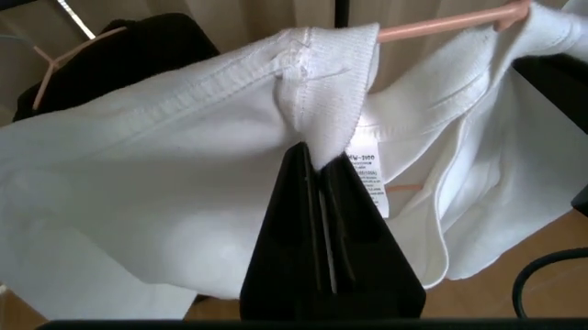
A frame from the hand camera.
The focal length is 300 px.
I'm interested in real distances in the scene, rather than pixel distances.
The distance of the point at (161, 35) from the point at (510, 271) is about 1.464 m.
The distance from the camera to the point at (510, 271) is 1.185 m.
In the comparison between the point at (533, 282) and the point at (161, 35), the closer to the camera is the point at (161, 35).
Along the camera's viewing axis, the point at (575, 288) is 1.131 m out.
